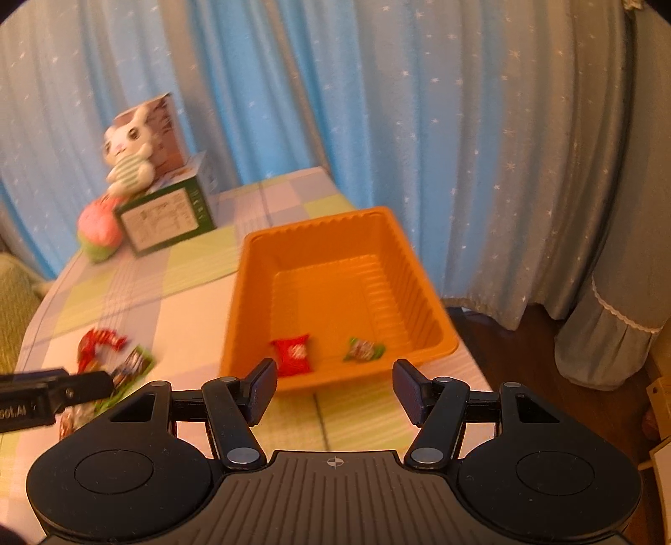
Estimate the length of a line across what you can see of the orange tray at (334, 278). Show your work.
True span ≈ 21.3 cm
Edges: (228, 321), (428, 279)
Apparent span = √((428 − 228)² + (321 − 279)²) = 204 px
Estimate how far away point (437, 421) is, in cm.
7.0
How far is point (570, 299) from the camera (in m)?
1.055
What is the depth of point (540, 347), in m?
1.111
